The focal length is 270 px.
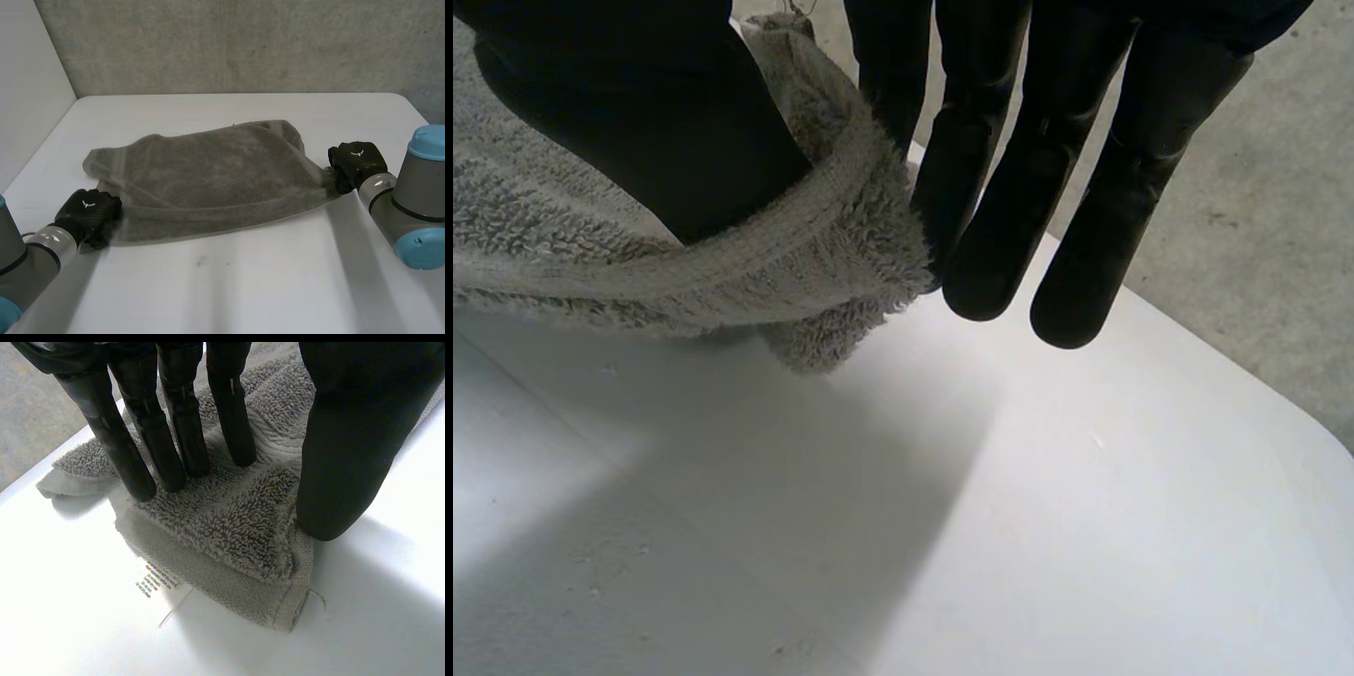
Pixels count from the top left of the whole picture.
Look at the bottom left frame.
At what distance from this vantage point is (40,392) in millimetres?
553

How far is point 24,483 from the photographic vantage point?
53.3 cm

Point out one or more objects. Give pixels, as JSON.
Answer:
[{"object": "white care label", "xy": [153, 582]}, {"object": "towel", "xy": [236, 522]}]

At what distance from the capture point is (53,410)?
0.575 meters

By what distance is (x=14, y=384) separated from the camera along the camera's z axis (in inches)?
20.87

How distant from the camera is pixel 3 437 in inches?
21.74

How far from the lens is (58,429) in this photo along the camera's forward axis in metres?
0.591
